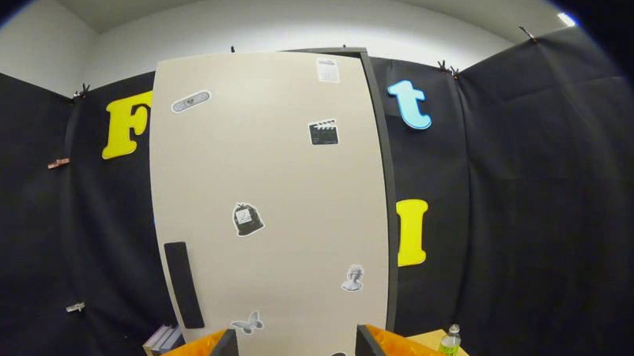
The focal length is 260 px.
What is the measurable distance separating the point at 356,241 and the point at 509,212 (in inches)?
34.16

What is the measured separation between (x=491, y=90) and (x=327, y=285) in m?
1.122

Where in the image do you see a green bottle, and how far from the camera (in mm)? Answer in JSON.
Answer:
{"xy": [451, 341], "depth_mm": 552}

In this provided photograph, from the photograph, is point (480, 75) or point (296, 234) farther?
point (480, 75)

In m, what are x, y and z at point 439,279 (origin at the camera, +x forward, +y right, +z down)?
(0.997, 0.574, 0.498)

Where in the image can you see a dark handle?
(184, 285)

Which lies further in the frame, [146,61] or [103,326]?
[146,61]

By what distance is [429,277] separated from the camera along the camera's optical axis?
0.992 meters

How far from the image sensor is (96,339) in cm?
58.7

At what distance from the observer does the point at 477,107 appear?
3.246 feet

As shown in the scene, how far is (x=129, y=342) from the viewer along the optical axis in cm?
63.8

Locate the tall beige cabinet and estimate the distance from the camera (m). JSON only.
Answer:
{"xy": [272, 243], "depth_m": 0.357}

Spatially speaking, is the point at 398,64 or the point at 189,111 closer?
the point at 189,111

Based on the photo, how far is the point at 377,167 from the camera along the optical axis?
430 millimetres

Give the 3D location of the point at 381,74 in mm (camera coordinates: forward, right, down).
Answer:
(1045, 288, -535)

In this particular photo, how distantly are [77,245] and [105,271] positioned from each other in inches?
7.41

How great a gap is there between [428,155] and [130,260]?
4.257 feet

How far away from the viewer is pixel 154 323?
0.706 m

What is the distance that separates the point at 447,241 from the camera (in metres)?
1.017

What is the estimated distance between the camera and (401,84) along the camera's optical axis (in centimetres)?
105.1
